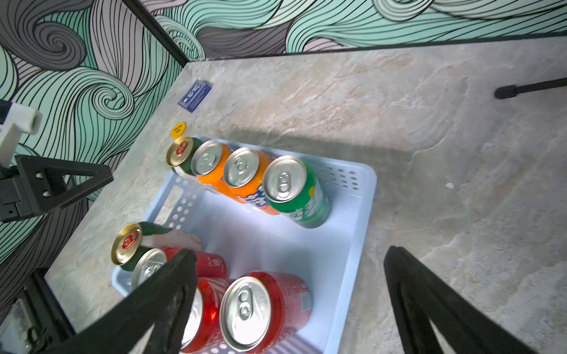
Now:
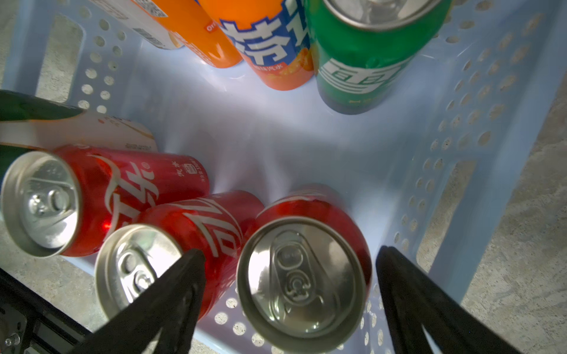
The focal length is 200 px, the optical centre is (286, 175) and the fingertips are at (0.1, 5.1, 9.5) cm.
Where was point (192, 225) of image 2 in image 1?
[210, 289]
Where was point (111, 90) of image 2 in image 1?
[185, 216]
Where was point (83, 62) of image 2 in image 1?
[177, 204]
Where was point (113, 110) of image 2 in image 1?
[183, 227]
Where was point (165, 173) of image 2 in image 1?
[203, 263]
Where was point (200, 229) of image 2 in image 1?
[213, 292]
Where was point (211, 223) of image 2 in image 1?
[218, 289]
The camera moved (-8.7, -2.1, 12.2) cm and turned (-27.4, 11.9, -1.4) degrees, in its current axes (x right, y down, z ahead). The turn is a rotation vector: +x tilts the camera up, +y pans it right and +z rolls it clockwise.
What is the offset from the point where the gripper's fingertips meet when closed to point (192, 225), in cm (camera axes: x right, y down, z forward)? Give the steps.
In image 1: (210, 289)
Lens distortion: small, but non-square pixels can throw off triangulation
Depth by eye ≈ 11.6 cm
Right of the camera ≈ -5.5 cm
Down from the camera ≈ 2.7 cm
Offset = (right, down, depth) - fingertips = (-5.5, 2.7, 11.6) - (0.1, 5.1, 9.5) = (-5.6, -2.4, 2.1) cm
Between the fingers? no
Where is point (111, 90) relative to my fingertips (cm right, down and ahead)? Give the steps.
In image 1: (185, 216)
Lens distortion: small, but non-square pixels can throw off triangulation
Depth by eye ≈ 21.5 cm
Right of the camera ≈ -19.0 cm
Down from the camera ≈ -8.6 cm
Offset = (right, down, depth) - fingertips = (-19.0, -8.6, 21.5) - (0.1, 5.1, 9.5) = (-19.1, -13.7, 12.0) cm
Between the fingers? no
